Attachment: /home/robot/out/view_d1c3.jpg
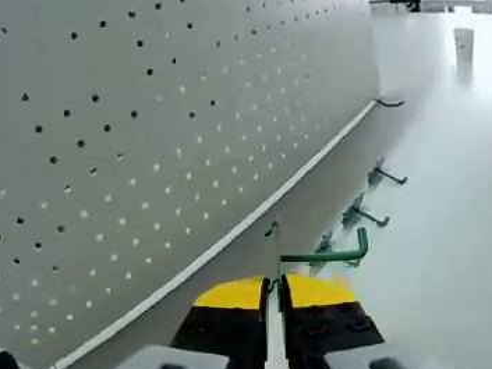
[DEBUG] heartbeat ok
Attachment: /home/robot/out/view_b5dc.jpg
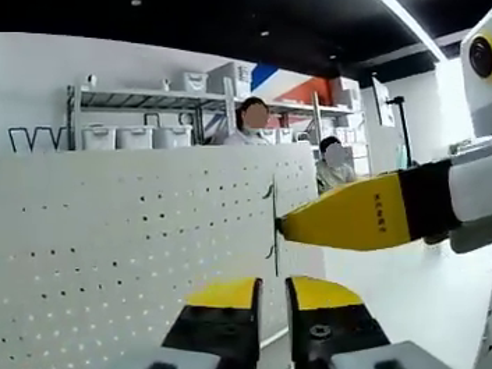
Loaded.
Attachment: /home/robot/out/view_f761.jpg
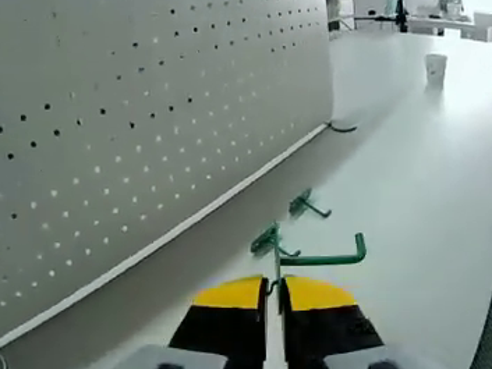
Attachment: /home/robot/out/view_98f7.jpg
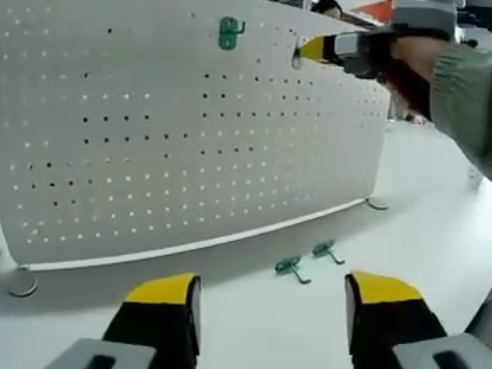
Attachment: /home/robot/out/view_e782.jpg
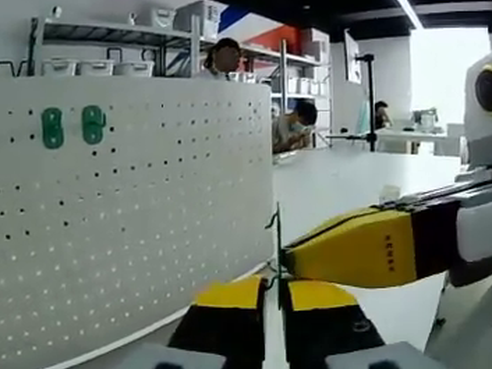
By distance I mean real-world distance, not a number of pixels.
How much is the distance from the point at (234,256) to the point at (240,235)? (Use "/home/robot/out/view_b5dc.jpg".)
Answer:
35 mm
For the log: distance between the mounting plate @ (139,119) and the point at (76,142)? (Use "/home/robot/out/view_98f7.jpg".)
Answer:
86 mm
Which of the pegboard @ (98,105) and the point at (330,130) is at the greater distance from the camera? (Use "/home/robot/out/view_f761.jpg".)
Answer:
The point at (330,130)
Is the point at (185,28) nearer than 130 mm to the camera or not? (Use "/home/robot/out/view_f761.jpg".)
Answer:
No
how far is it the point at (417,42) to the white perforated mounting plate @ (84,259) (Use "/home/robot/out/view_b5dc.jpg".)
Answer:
5422 mm
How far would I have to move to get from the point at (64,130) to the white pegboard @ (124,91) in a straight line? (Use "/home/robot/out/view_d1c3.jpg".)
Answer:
58 mm
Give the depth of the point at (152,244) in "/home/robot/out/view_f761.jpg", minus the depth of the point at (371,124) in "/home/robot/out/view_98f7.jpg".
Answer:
-213 mm
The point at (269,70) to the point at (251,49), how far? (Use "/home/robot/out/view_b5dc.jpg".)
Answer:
791 mm
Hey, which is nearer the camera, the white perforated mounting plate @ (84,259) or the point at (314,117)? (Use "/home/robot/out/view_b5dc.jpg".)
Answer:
The white perforated mounting plate @ (84,259)
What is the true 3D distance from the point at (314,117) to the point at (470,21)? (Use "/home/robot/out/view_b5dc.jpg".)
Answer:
3087 mm
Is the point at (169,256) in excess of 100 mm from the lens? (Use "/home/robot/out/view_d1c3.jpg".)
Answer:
Yes
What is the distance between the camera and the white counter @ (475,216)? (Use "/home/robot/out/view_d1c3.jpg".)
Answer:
246 mm
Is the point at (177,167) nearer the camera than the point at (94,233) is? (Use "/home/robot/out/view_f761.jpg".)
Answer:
No
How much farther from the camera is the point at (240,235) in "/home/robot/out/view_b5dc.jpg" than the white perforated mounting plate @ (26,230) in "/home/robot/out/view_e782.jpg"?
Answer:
205 mm
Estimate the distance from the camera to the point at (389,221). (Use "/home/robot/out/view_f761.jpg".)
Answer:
321 mm
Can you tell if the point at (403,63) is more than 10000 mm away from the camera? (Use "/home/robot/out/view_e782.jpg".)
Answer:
No
